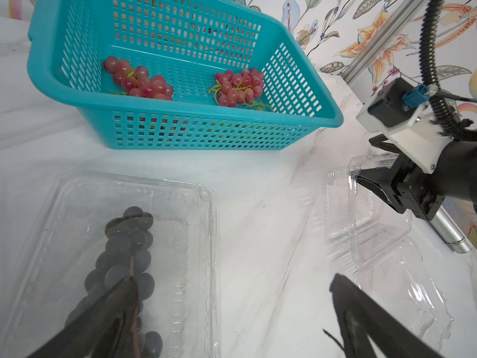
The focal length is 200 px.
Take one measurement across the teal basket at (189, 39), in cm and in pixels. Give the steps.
Physical span ≈ 35.0 cm
Edge pixels: (29, 74), (317, 74)
Apparent span = 317 − 29 = 288 px
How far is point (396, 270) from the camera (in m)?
0.334
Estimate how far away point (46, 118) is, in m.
0.233
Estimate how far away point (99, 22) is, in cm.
29.3
